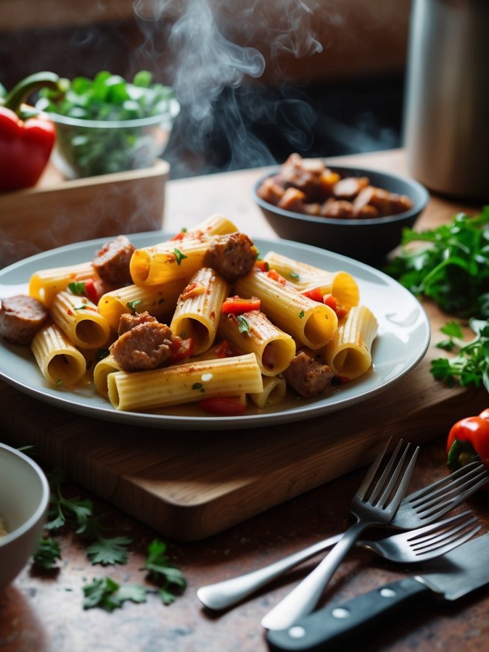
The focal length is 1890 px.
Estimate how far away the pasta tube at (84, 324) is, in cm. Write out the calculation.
Endpoints: (58, 293), (103, 348)
Actual size ≈ 4.6 cm
Size in pixels = √((103 − 58)² + (348 − 293)²) = 71 px
Depth = focal length × actual size ÷ size in pixels = 1890 × 4.6 ÷ 71 = 122.5 cm
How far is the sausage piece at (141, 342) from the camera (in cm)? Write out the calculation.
Endpoints: (109, 349), (172, 349)
Actual size ≈ 3.9 cm
Size in pixels = 172 − 109 = 63 px
Depth = focal length × actual size ÷ size in pixels = 1890 × 3.9 ÷ 63 = 117.0 cm
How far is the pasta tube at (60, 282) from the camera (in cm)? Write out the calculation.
Endpoints: (35, 299), (90, 262)
Actual size ≈ 4.4 cm
Size in pixels = √((90 − 35)² + (299 − 262)²) = 66 px
Depth = focal length × actual size ÷ size in pixels = 1890 × 4.4 ÷ 66 = 126.0 cm
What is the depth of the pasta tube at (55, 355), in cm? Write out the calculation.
Endpoints: (35, 335), (79, 383)
Actual size ≈ 4.1 cm
Size in pixels = √((79 − 35)² + (383 − 335)²) = 65 px
Depth = focal length × actual size ÷ size in pixels = 1890 × 4.1 ÷ 65 = 119.2 cm
